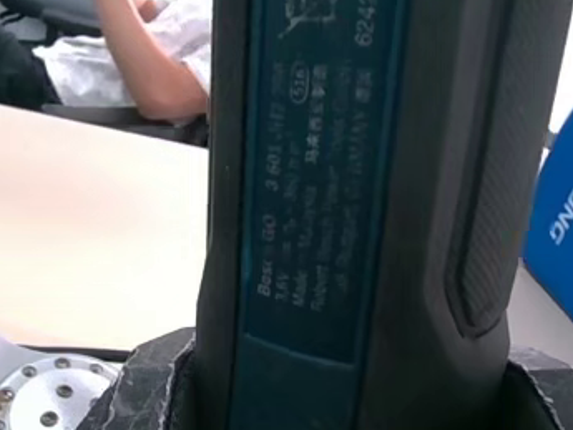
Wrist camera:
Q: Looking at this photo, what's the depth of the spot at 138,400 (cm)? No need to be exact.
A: 7 cm
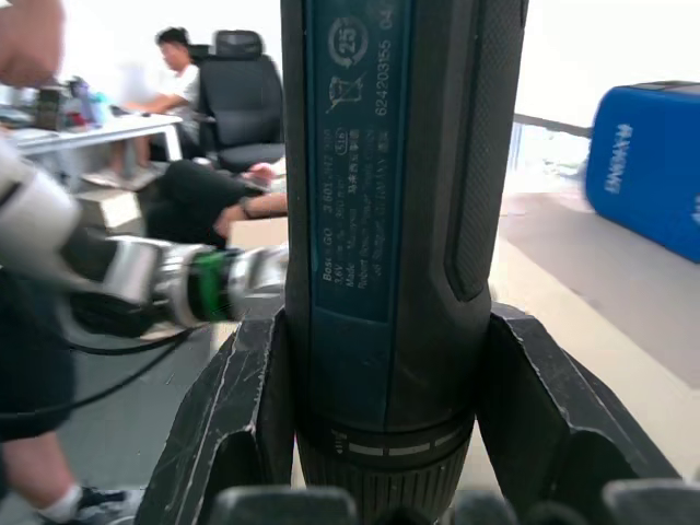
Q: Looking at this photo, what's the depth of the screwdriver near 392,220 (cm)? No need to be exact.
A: 6 cm
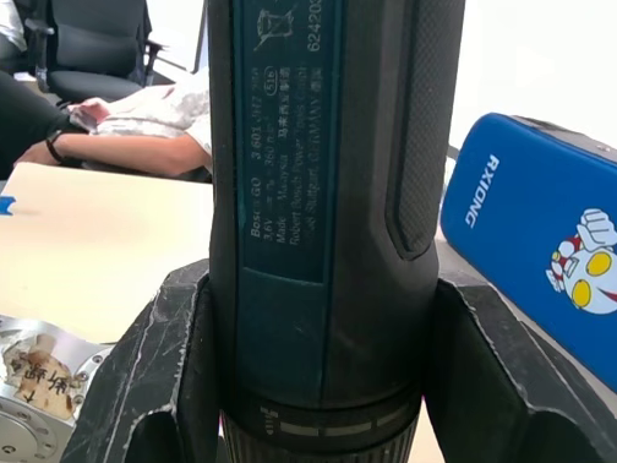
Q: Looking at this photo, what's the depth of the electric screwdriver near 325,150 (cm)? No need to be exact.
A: 6 cm
